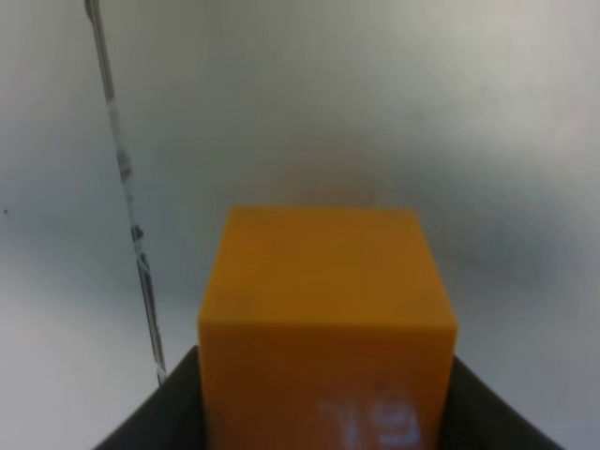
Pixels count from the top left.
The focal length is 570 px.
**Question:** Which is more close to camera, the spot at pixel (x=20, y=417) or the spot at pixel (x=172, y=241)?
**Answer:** The spot at pixel (x=172, y=241)

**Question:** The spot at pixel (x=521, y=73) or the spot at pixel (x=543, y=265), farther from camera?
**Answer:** The spot at pixel (x=543, y=265)

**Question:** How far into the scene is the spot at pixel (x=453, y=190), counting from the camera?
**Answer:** 14.6 cm

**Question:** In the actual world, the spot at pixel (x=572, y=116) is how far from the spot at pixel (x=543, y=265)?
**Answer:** 4.1 cm

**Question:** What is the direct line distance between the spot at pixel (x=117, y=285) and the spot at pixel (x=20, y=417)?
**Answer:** 7.4 cm

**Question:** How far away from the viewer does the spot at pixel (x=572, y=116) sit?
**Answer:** 13.4 cm

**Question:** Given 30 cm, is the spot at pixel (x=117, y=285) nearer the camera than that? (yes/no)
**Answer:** Yes

